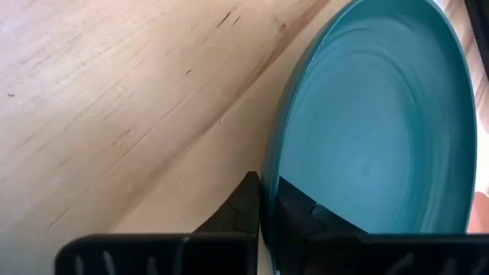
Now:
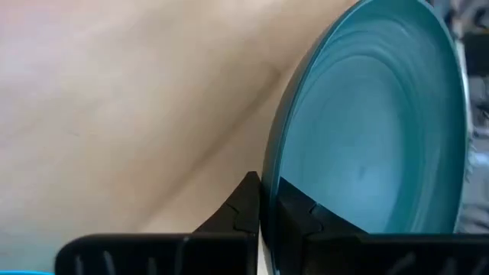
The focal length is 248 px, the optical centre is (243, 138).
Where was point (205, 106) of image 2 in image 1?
[212, 80]
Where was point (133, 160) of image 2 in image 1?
[122, 144]
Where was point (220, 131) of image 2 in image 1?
[233, 111]
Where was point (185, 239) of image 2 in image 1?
on the gripper
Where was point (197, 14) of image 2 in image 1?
out of view
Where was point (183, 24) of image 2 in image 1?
out of view
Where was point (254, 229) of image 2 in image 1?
on the gripper
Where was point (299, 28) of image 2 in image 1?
out of view
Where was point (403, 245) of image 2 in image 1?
on the gripper
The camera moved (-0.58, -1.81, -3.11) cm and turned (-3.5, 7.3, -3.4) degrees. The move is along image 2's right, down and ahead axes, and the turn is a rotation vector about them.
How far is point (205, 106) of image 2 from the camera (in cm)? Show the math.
Match in image 1: (212, 80)
Lens distortion: small
Corrected for the turn = (212, 80) rotated by (3.5, -7.3, 3.4) degrees = (183, 59)
Parallax in y = 59 - 106 = -47 px
Pixels from centre = 59 - 138 = -79 px
Depth = (focal length * move down - pixels from centre * move ahead) / parallax = (248 * (-1.81) - (-79) * (-3.11)) / (-47) = (-448.88 - 245.69) / (-47) = -694.57 / (-47) = 14.8 cm
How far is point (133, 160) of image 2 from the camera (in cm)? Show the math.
Match in image 1: (122, 144)
Lens distortion: small
Corrected for the turn = (122, 144) rotated by (3.5, -7.3, 3.4) degrees = (80, 120)
Parallax in x = 80 - 133 = -53 px
Pixels from centre = 80 - 243 = -163 px
Depth = (focal length * move right - pixels from centre * move ahead) / parallax = (248 * (-0.58) - (-163) * (-3.11)) / (-53) = (-143.84 - 506.93) / (-53) = -650.77 / (-53) = 12.3 cm
